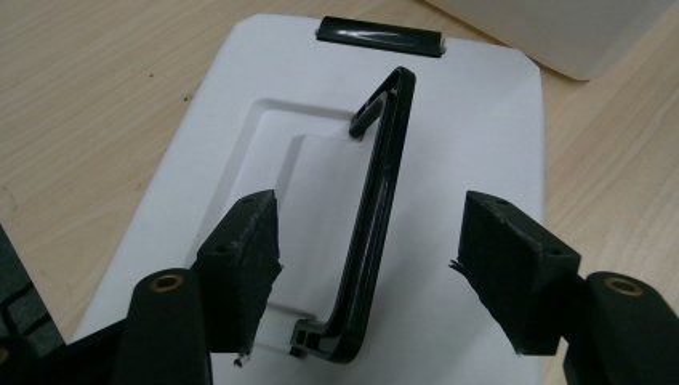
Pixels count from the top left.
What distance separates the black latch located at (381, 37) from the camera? about 7.4 in
